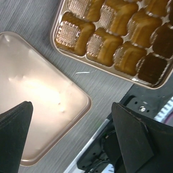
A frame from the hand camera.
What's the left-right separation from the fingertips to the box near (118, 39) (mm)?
72 mm right
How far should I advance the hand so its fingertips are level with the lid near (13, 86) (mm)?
roughly 61 mm
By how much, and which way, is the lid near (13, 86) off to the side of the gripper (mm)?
92 mm left
